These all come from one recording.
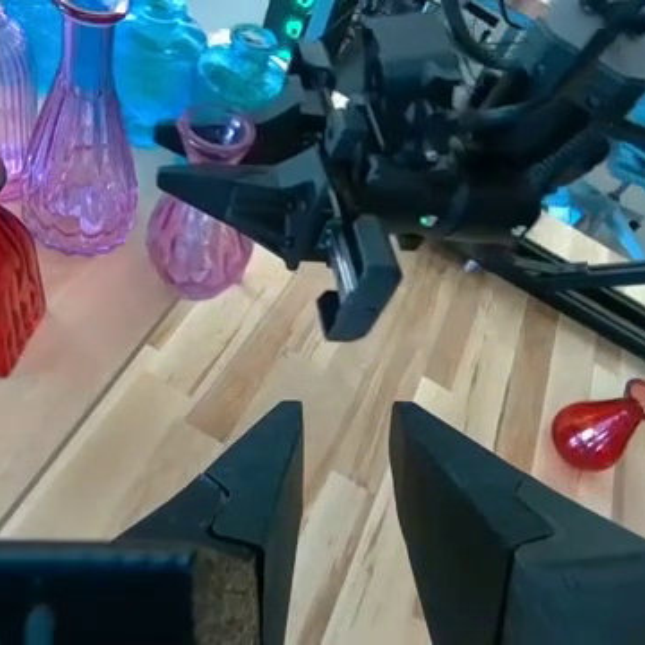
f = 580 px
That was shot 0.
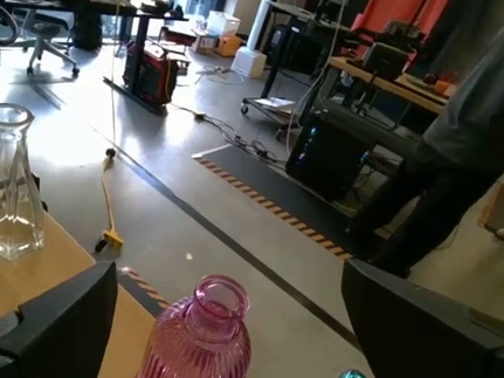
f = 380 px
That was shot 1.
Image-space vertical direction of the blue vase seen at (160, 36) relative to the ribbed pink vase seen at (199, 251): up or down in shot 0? up
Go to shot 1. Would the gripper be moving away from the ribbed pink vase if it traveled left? no
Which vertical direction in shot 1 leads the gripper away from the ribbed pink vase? up
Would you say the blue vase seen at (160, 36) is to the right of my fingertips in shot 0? no
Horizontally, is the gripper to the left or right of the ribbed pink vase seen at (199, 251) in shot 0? right
